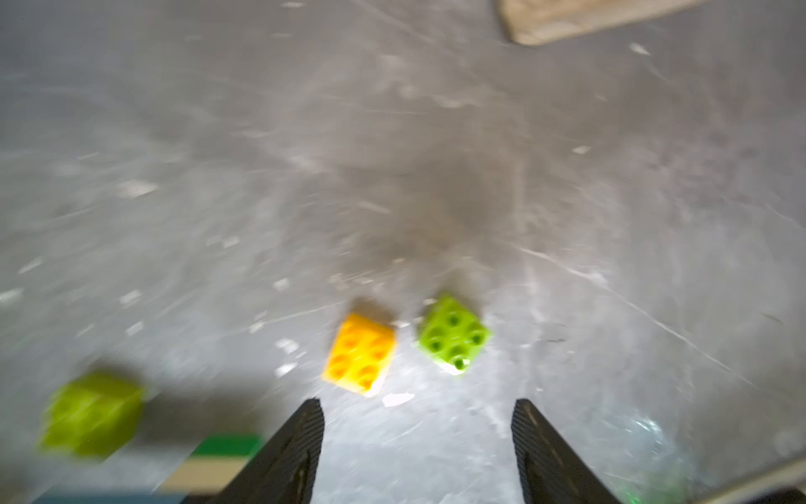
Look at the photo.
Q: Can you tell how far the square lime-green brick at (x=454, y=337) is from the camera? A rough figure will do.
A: From the lens, the square lime-green brick at (x=454, y=337) is about 16 cm away.
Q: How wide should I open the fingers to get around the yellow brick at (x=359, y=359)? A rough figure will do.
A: The physical width of the yellow brick at (x=359, y=359) comes out to 3 cm.
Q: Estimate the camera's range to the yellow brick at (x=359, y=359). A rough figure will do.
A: The yellow brick at (x=359, y=359) appears at a camera distance of 16 cm.
